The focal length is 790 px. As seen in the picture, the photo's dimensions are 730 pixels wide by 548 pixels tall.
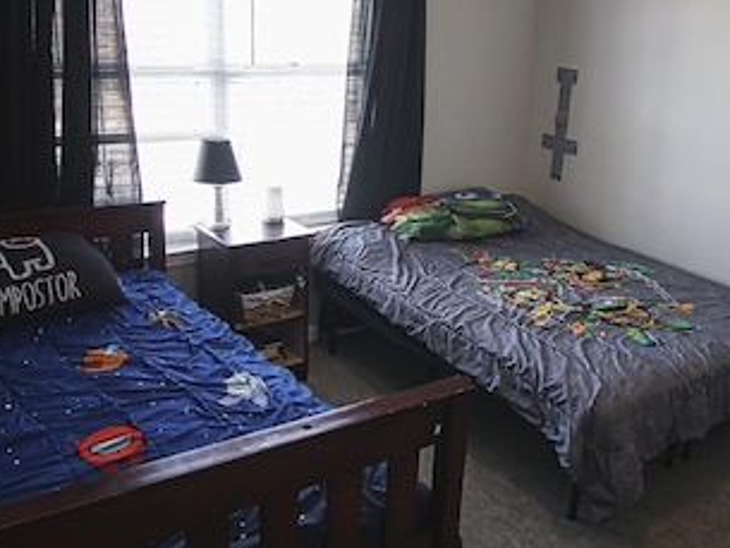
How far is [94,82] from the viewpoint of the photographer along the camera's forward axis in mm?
2947

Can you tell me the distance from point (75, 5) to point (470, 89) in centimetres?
188

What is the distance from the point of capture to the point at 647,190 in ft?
11.8

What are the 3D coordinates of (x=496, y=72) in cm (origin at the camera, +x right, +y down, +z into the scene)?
(68, -103, 399)

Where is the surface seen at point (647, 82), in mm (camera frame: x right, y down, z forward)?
(1304, -883, 3497)

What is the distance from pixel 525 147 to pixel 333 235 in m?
1.31

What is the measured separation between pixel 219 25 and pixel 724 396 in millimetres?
2419

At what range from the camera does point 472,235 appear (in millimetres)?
3623

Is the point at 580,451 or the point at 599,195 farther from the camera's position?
the point at 599,195

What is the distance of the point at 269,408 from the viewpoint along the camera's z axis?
2.09 m

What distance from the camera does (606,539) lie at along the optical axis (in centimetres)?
239

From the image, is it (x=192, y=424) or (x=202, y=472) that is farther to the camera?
(x=192, y=424)

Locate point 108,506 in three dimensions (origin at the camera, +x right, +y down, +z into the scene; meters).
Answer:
(-0.41, 0.38, 1.35)

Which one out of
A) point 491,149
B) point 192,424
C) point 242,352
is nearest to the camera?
point 192,424

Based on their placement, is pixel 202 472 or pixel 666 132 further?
pixel 666 132

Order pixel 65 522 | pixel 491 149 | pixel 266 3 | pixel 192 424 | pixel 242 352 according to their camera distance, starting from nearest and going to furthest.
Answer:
pixel 65 522 < pixel 192 424 < pixel 242 352 < pixel 266 3 < pixel 491 149

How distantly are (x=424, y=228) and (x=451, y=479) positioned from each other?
1.87 metres

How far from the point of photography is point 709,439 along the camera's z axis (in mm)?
2960

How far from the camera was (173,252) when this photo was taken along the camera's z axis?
10.9 feet

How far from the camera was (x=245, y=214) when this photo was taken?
3594mm

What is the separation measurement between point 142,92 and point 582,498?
2.23m

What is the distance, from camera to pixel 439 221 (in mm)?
3568

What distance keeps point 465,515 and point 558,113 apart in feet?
7.45
